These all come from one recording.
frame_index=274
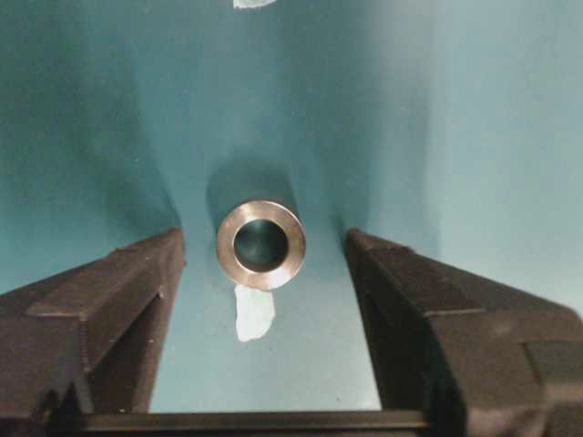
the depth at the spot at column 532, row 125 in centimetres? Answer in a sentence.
The range from the camera to the spot at column 532, row 125 is 15.8 centimetres.

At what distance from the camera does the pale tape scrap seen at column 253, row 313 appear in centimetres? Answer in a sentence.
The depth of the pale tape scrap seen at column 253, row 313 is 16.7 centimetres.

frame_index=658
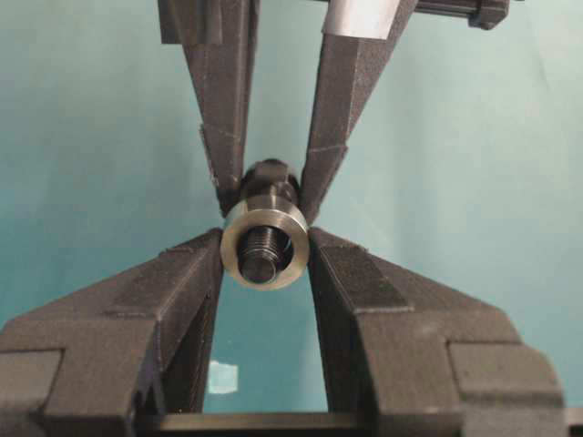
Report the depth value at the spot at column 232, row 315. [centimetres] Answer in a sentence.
The depth at the spot at column 232, row 315 is 26.0 centimetres.

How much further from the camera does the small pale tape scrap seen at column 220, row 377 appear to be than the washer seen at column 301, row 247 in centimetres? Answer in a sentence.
Measured from the camera, the small pale tape scrap seen at column 220, row 377 sits behind the washer seen at column 301, row 247 by 8.4 centimetres.

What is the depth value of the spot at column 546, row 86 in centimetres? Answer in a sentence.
In camera coordinates, the spot at column 546, row 86 has a depth of 36.5 centimetres.

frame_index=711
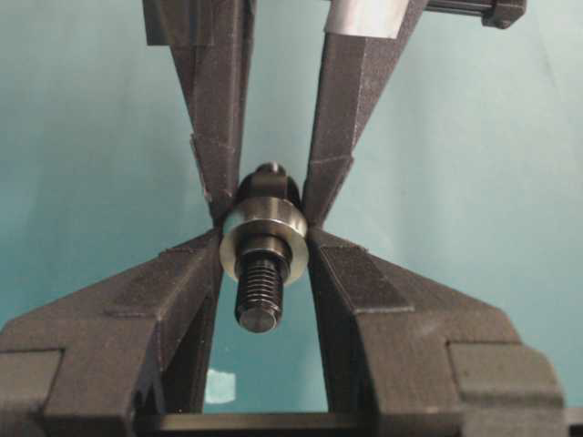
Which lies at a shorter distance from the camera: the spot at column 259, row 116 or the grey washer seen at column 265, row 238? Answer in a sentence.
Of the spot at column 259, row 116 and the grey washer seen at column 265, row 238, the lower depth value goes to the grey washer seen at column 265, row 238.

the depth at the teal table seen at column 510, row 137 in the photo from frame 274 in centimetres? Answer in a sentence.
In camera coordinates, the teal table seen at column 510, row 137 in the photo from frame 274 has a depth of 15.8 centimetres.

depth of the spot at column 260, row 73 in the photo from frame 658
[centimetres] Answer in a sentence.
The spot at column 260, row 73 in the photo from frame 658 has a depth from the camera of 34.3 centimetres.

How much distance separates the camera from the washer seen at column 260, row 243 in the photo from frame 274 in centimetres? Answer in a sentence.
The camera sees the washer seen at column 260, row 243 in the photo from frame 274 at a depth of 16.2 centimetres.

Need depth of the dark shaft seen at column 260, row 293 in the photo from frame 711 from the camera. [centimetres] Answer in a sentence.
The distance between the lens and the dark shaft seen at column 260, row 293 in the photo from frame 711 is 15.2 centimetres.

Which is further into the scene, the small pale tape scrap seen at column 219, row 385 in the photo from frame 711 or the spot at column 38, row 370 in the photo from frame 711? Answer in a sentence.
Of the small pale tape scrap seen at column 219, row 385 in the photo from frame 711 and the spot at column 38, row 370 in the photo from frame 711, the one with the larger depth is the small pale tape scrap seen at column 219, row 385 in the photo from frame 711.

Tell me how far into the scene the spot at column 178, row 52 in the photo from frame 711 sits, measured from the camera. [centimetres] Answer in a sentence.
The spot at column 178, row 52 in the photo from frame 711 sits 15.8 centimetres from the camera.

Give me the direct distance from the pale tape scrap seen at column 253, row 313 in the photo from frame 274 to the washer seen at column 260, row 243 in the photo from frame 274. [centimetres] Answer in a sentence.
The real-world distance between the pale tape scrap seen at column 253, row 313 in the photo from frame 274 and the washer seen at column 260, row 243 in the photo from frame 274 is approximately 2.1 centimetres.

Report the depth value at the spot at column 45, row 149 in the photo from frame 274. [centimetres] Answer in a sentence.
The z-distance from the camera to the spot at column 45, row 149 in the photo from frame 274 is 15.7 centimetres.

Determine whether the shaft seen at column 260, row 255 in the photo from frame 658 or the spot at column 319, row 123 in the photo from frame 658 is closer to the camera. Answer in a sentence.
Depth-wise, of the shaft seen at column 260, row 255 in the photo from frame 658 and the spot at column 319, row 123 in the photo from frame 658, the nearer is the shaft seen at column 260, row 255 in the photo from frame 658.

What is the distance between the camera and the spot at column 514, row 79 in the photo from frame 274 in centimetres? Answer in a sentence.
The distance from the camera to the spot at column 514, row 79 in the photo from frame 274 comes out to 15.5 centimetres.

